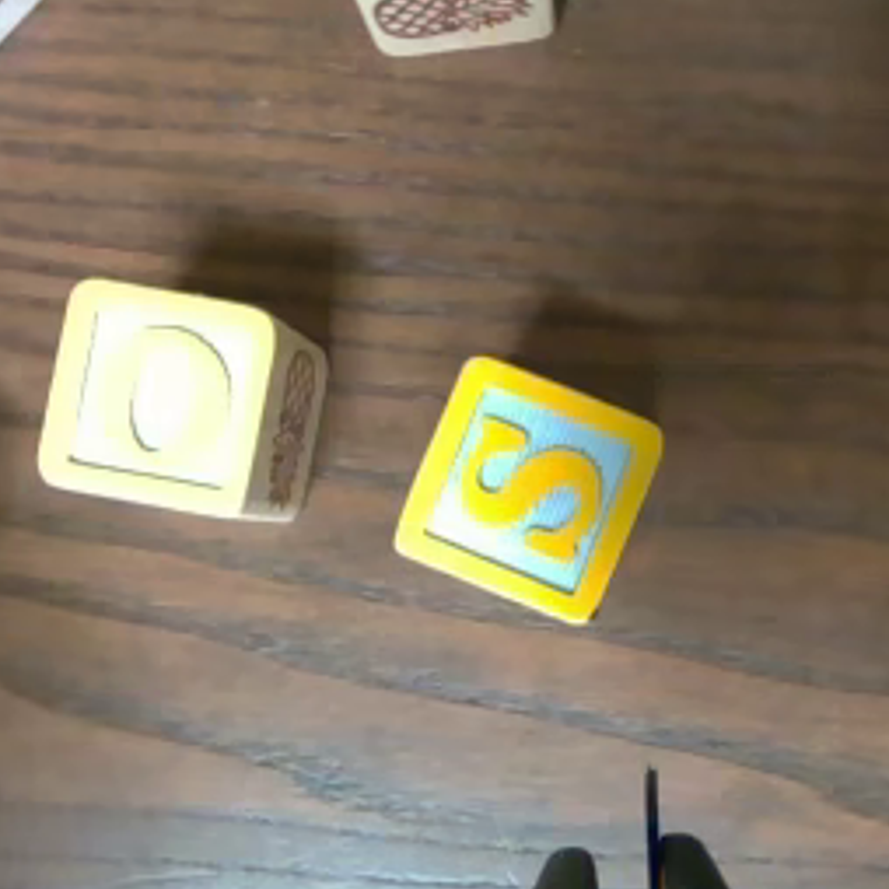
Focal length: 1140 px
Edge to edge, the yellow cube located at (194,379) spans 4 centimetres.
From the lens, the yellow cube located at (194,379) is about 16 centimetres away.
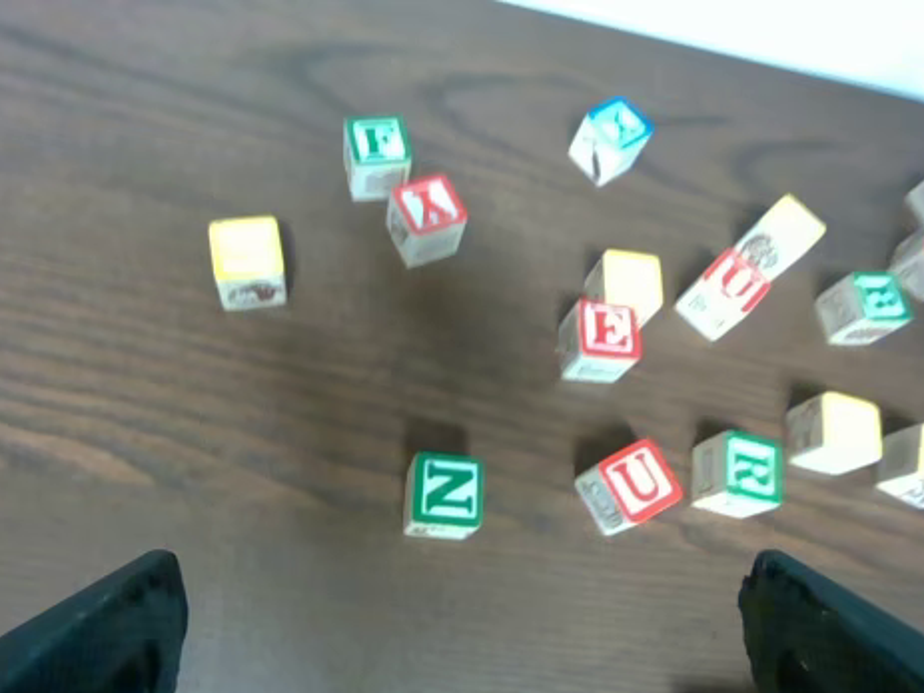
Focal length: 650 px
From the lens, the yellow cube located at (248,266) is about 29 centimetres away.
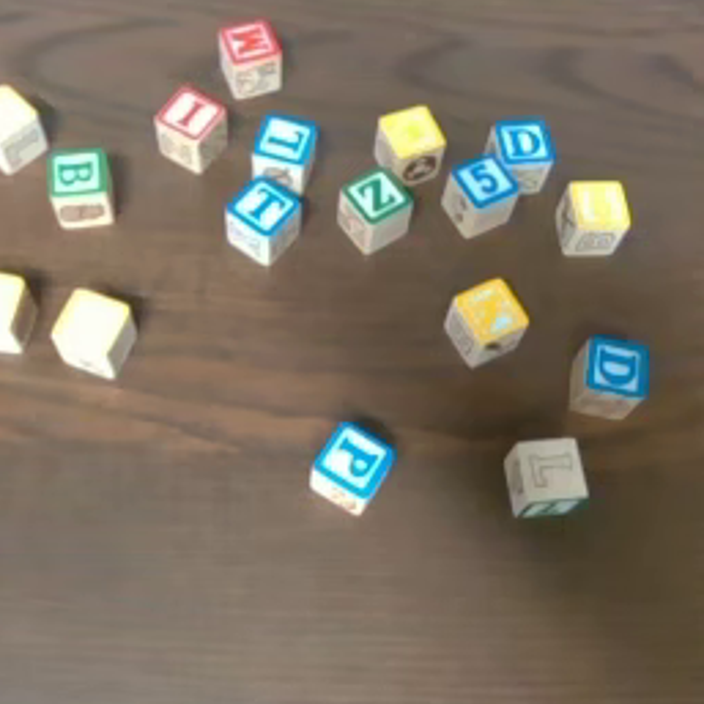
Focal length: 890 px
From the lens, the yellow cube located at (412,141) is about 50 centimetres away.
